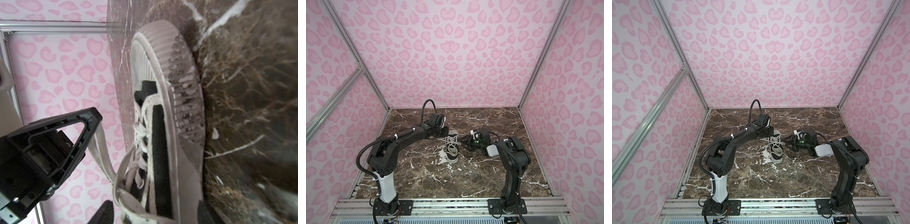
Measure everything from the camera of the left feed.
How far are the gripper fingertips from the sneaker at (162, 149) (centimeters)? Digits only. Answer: 3.5
